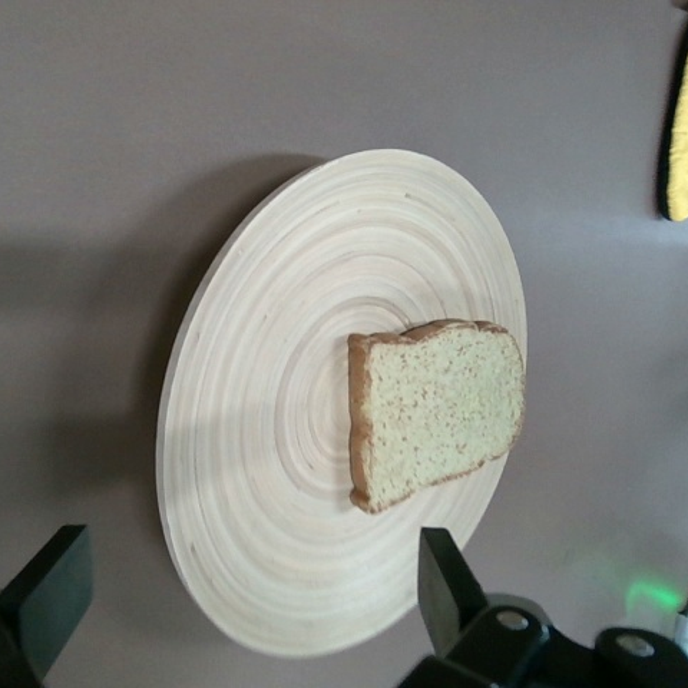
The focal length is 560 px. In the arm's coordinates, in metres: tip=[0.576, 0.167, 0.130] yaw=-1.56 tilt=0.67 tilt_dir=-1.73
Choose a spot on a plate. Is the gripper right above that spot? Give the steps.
Plate: at (271, 429)
Going straight down, the gripper lands at: (98, 439)
Error right in the image ~ 0.094 m
Error up in the image ~ -0.012 m
Image right, in the arm's axes = (cos(yaw), sin(yaw)) = (cos(-1.56), sin(-1.56)) = (0.011, -1.000)
Image up, in the arm's axes = (-sin(yaw), cos(yaw)) = (1.000, 0.011)
Move = error right * image right + error up * image up = 0.094 * (0.011, -1.000) + (-0.012) * (1.000, 0.011) = (-0.011, -0.094) m
Goal = tip + move = (0.576, 0.167) + (-0.011, -0.094) = (0.565, 0.073) m
Length of the move = sqrt((-0.011)**2 + (-0.094)**2) = 0.095 m
Lined up (within 0.02 m)? 0.095 >= 0.02, so no
